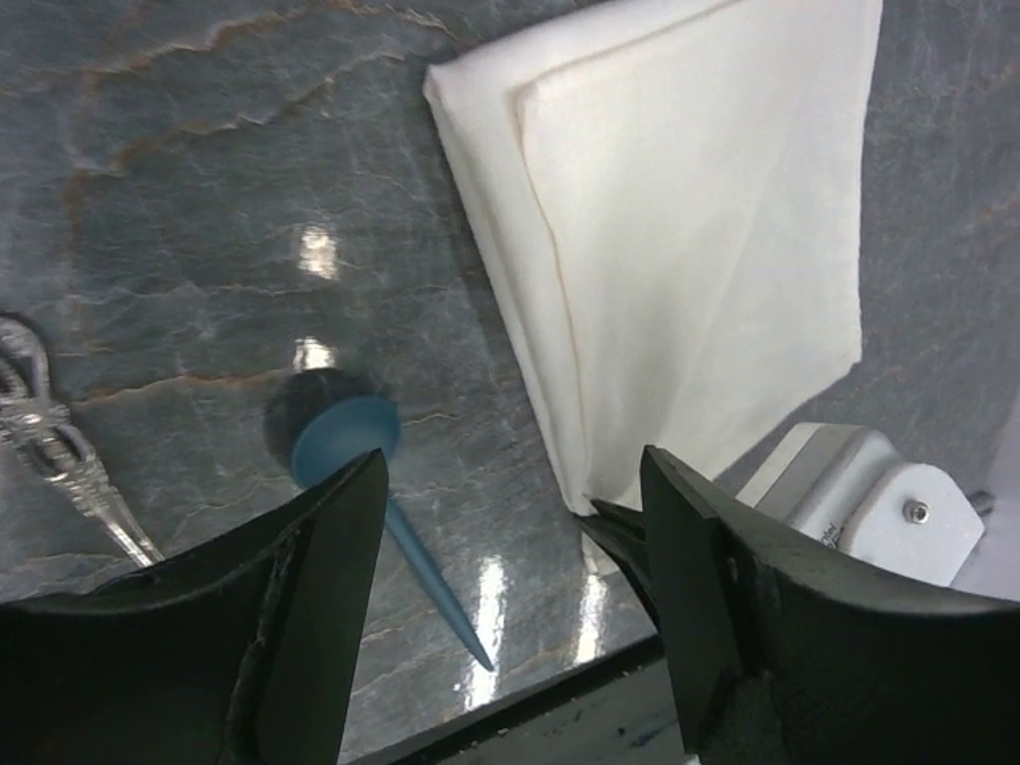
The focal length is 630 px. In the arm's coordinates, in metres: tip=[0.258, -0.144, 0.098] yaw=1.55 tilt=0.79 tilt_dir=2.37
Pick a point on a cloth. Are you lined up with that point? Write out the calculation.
Cloth: at (654, 155)
Where the gripper would land if lowered straight down: (366, 368)
Offset right in the picture ≈ 0.130 m
Offset up in the picture ≈ 0.072 m
Picture right, in the arm's axes = (cos(yaw), sin(yaw)) = (cos(1.55), sin(1.55)) = (0.021, 1.000)
Picture up, in the arm's axes = (-sin(yaw), cos(yaw)) = (-1.000, 0.021)
Move = offset right × picture right + offset up × picture up = 0.130 × (0.021, 1.000) + 0.072 × (-1.000, 0.021) = (-0.069, 0.132) m
New position = tip + move = (0.258, -0.144) + (-0.069, 0.132) = (0.189, -0.012) m
Length of the move = √((-0.069)² + 0.132²) = 0.149 m
Lined up (within 0.02 m)? 0.149 ≥ 0.02, so no
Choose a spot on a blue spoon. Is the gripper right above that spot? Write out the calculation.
Blue spoon: at (356, 426)
Where the gripper would land if lowered straight down: (366, 368)
Offset right in the picture ≈ -0.010 m
Offset up in the picture ≈ -0.015 m
Picture right, in the arm's axes = (cos(yaw), sin(yaw)) = (cos(1.55), sin(1.55)) = (0.021, 1.000)
Picture up, in the arm's axes = (-sin(yaw), cos(yaw)) = (-1.000, 0.021)
Move = offset right × picture right + offset up × picture up = -0.010 × (0.021, 1.000) + (-0.015) × (-1.000, 0.021) = (0.015, -0.010) m
New position = tip + move = (0.258, -0.144) + (0.015, -0.010) = (0.273, -0.154) m
Length of the move = √(0.015² + (-0.010)²) = 0.018 m
Lined up (within 0.02 m)? 0.018 < 0.02, so yes
